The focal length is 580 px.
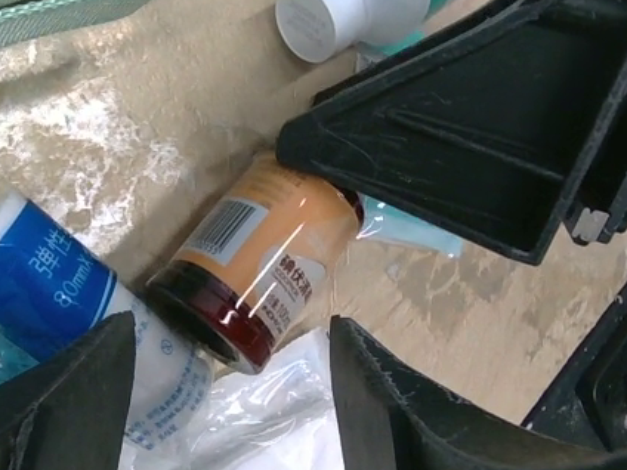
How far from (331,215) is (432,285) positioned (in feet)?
0.357

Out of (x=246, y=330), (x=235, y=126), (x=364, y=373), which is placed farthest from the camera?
(x=235, y=126)

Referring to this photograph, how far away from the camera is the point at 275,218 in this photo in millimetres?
174

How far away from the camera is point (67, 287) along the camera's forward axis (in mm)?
146

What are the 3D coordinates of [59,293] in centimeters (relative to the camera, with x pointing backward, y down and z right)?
(-14.4, 1.5, -6.6)

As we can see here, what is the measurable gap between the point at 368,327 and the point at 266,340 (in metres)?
0.088

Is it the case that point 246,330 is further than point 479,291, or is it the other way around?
point 479,291

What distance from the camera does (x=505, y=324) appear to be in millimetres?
309

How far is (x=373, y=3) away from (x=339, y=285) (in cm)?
10.9

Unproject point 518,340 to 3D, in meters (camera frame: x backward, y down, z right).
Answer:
(-0.316, 0.056, 0.108)

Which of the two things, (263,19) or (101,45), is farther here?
(263,19)

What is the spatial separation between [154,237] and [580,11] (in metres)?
0.138

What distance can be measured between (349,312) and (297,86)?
9.5 cm

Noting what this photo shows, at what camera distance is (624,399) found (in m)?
0.362

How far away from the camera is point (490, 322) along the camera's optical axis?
0.302 metres

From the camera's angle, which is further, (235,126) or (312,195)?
(235,126)

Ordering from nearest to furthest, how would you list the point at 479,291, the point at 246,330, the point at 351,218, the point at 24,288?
1. the point at 24,288
2. the point at 246,330
3. the point at 351,218
4. the point at 479,291

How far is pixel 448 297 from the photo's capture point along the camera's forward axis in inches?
11.12

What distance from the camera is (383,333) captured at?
25.6 cm

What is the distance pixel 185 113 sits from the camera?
0.198 m

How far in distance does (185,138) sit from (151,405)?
0.297 feet

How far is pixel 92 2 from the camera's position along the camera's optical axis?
0.402ft

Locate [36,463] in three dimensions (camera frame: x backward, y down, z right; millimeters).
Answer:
(-77, 32, -39)
